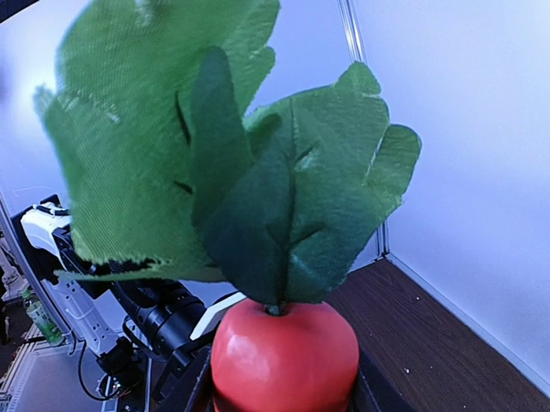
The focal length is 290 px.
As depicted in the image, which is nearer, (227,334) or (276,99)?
(227,334)

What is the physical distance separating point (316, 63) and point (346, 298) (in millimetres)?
594

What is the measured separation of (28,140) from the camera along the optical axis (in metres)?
0.513

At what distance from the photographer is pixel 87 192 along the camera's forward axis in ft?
0.169

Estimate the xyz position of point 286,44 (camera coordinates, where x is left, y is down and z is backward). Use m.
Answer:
(-0.017, -0.379, -0.620)

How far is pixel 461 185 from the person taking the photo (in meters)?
0.500

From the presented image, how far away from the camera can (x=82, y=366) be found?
59.2cm

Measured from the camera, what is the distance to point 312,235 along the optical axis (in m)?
0.068

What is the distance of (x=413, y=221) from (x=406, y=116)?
266mm

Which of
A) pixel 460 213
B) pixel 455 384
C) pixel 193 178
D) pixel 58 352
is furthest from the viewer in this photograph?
pixel 58 352

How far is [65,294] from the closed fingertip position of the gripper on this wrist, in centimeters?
49.1

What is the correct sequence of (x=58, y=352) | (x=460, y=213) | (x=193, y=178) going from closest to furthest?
1. (x=193, y=178)
2. (x=460, y=213)
3. (x=58, y=352)

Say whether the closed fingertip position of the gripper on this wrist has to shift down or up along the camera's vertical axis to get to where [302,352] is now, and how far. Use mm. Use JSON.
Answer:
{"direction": "up", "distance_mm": 18}

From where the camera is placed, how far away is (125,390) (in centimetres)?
51.1

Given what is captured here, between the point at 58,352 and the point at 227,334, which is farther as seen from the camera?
the point at 58,352

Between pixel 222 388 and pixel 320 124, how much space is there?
74 mm

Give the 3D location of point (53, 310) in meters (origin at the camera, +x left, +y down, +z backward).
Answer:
(0.670, 0.315, -0.645)

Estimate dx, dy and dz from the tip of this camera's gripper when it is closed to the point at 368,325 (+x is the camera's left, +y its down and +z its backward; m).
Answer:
(-0.199, 0.220, -0.507)

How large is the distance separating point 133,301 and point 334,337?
199mm

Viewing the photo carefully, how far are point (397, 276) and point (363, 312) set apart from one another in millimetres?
155

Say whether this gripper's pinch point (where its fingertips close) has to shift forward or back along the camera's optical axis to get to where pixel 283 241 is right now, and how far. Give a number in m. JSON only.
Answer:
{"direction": "back", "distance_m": 0.024}

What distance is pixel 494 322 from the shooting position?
0.459 metres

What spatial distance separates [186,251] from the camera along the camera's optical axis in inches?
2.58

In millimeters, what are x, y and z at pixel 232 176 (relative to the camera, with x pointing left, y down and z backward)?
(10, -6, -61)

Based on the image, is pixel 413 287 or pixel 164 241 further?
pixel 413 287

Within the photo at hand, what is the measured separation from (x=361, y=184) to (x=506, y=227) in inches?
20.15

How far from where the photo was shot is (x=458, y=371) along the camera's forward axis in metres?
0.417
